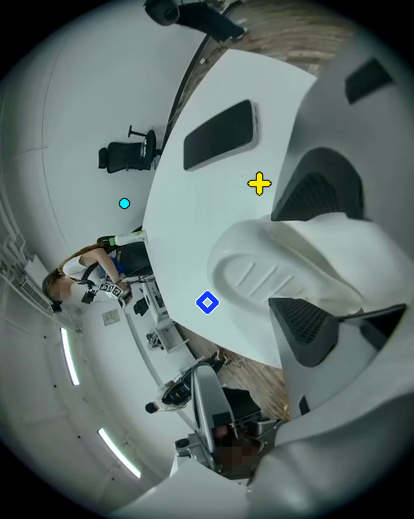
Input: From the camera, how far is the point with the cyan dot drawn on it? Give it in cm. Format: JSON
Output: {"result_cm": 204.5}
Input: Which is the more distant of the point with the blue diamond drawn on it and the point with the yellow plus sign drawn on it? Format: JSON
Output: {"result": "point with the blue diamond drawn on it"}
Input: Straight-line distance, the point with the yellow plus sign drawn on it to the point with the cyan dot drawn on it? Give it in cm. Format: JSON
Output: {"result_cm": 281.7}
